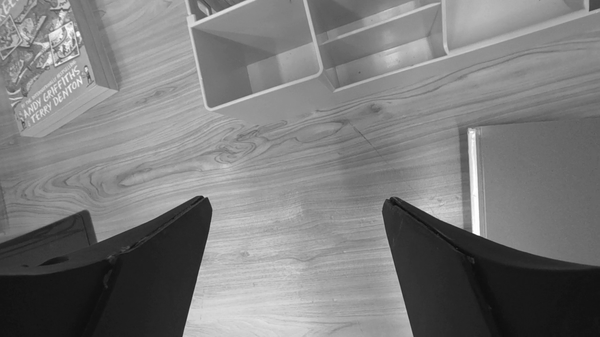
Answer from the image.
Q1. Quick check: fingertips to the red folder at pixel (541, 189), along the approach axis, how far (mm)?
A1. Around 39 mm to go.

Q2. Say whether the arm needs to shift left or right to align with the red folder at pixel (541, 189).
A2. Looks like right.

